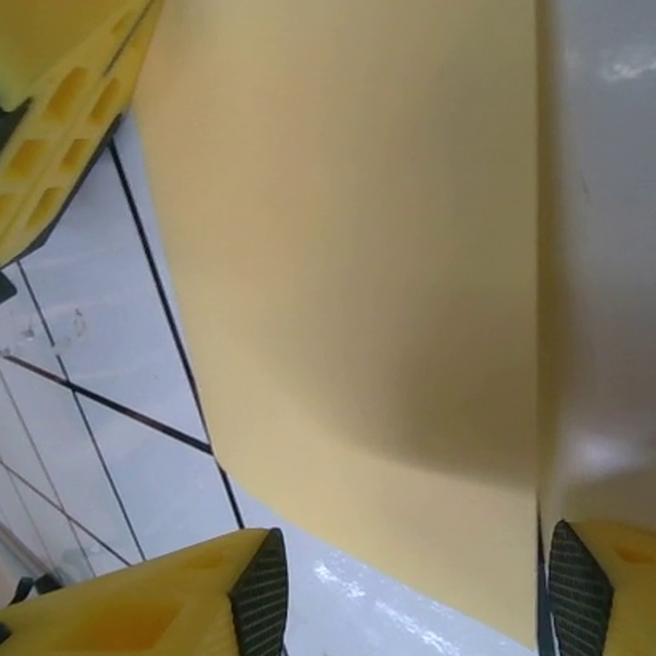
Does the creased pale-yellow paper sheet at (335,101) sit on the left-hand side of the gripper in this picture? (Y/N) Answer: Y.
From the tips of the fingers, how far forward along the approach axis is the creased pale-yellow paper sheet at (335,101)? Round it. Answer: 3 centimetres.
